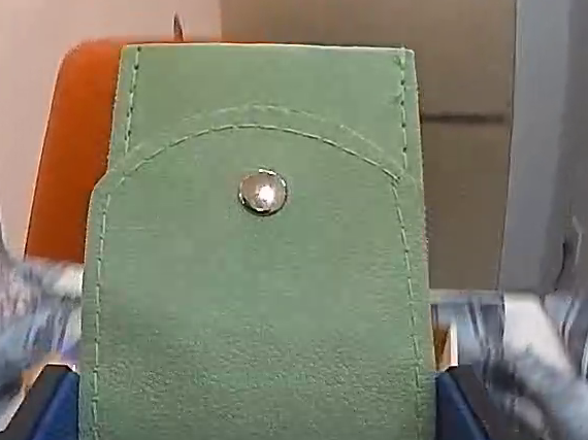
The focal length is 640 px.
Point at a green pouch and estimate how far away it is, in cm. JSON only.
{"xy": [261, 343], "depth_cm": 12.0}
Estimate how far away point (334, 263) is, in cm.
12.5
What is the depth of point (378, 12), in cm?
101.9
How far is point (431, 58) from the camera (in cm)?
103.1
